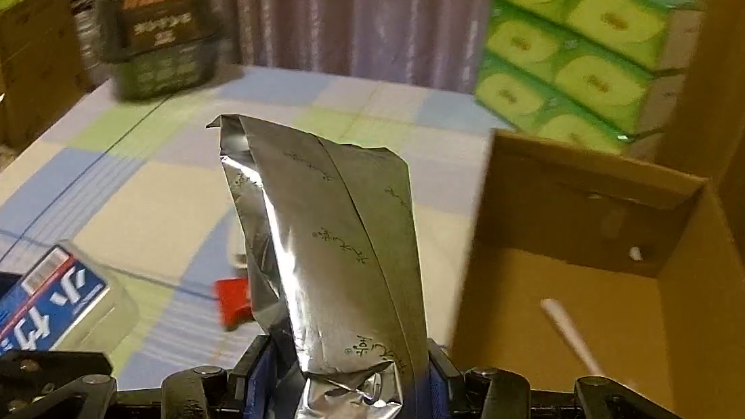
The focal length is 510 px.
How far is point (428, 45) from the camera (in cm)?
152.5
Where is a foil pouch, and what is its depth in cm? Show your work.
Location: (324, 213)
Edge pixels: (252, 306), (421, 291)
Span in the image = √((421 - 252)² + (306 - 291)²) = 170 px
Actual span ≈ 4.0 cm
Distance = focal length · actual span / span in the image = 510 · 4.0 / 170 = 12.0 cm
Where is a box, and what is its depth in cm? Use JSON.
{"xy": [516, 97], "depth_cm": 63.6}
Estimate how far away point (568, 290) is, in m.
0.446
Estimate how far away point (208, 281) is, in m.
0.454
